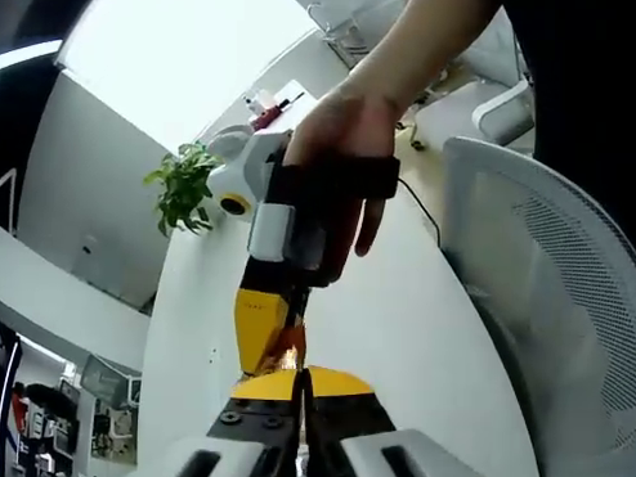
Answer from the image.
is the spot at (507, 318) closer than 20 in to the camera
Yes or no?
yes
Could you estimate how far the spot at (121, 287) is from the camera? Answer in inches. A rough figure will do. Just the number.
116
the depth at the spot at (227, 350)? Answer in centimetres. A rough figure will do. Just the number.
61
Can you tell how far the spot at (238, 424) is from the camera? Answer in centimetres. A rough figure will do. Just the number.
7
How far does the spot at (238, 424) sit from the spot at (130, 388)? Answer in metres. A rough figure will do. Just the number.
2.06
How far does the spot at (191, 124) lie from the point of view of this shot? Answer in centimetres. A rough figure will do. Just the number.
213
